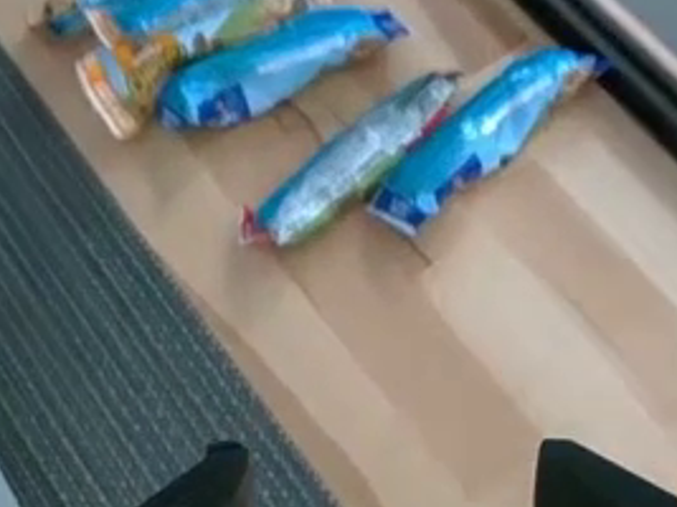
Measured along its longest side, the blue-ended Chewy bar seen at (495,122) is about 12.3 cm.
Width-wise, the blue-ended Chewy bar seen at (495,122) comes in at 3.2 cm.
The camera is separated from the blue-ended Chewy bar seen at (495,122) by 38.1 cm.
